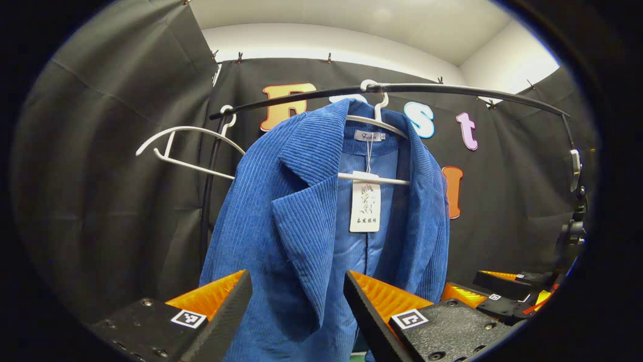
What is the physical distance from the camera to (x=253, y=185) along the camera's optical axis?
0.176m

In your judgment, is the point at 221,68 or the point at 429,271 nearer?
the point at 429,271

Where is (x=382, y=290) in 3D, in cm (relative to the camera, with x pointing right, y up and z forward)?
(4.2, -8.0, 10.6)

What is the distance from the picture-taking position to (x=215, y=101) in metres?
0.832

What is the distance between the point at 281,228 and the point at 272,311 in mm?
128

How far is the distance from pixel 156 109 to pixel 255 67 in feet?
2.147

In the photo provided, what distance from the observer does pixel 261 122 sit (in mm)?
825

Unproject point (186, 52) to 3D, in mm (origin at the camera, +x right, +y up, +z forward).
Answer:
(-552, 629, 500)

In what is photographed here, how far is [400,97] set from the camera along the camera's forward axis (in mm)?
878

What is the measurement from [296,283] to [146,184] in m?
0.639

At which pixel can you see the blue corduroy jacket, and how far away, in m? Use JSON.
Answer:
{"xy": [302, 232], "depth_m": 0.166}

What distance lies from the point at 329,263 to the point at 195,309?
0.495 feet

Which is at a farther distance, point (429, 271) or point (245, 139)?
point (245, 139)

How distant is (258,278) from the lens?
0.167 m

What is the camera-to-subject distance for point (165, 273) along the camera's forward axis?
0.510m

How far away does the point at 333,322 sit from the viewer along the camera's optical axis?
0.773ft

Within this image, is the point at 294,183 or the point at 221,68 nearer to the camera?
the point at 294,183

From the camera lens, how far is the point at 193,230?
0.706m
